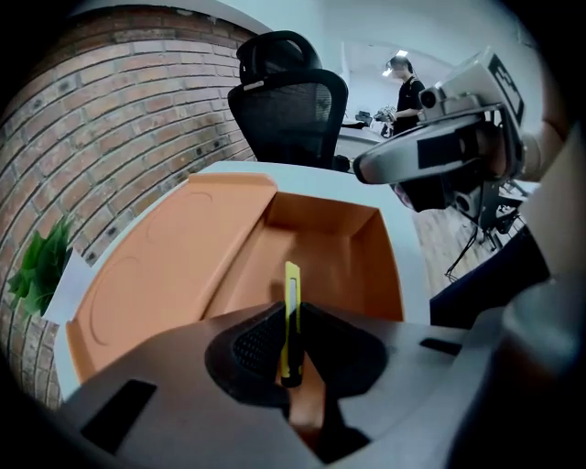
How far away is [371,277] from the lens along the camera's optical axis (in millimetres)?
131

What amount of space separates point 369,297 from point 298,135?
525mm

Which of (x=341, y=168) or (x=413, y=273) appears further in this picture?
(x=341, y=168)

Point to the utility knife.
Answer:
(291,315)

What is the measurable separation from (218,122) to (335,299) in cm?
82.3

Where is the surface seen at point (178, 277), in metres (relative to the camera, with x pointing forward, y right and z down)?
(0.078, -0.081, 0.030)

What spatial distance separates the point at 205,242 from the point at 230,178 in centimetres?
9.5

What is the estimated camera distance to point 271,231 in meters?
0.191

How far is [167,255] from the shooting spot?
88mm

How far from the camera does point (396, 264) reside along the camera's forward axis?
0.319 feet

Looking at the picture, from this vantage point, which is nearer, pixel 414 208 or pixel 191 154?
pixel 414 208

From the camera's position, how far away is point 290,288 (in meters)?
0.114

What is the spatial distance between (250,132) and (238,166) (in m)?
0.273

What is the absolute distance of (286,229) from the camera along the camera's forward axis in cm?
19.4

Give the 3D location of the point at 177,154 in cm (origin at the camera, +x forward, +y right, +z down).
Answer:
(39.8, -45.3, -31.2)

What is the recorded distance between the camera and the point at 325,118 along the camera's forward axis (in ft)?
1.107

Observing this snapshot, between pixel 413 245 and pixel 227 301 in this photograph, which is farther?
pixel 413 245

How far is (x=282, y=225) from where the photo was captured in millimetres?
195
